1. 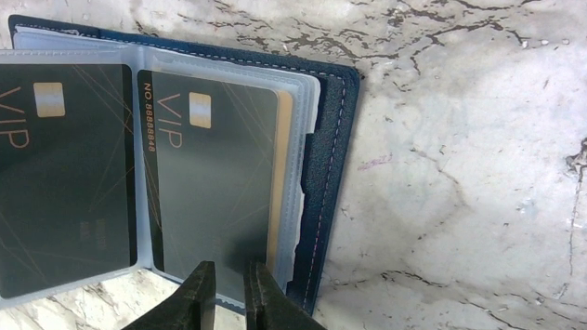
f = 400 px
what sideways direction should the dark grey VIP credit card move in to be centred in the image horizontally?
right
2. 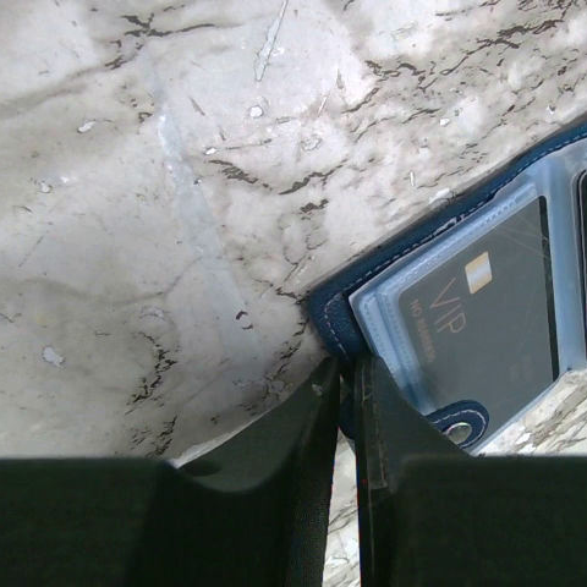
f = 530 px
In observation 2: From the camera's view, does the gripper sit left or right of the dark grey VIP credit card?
left
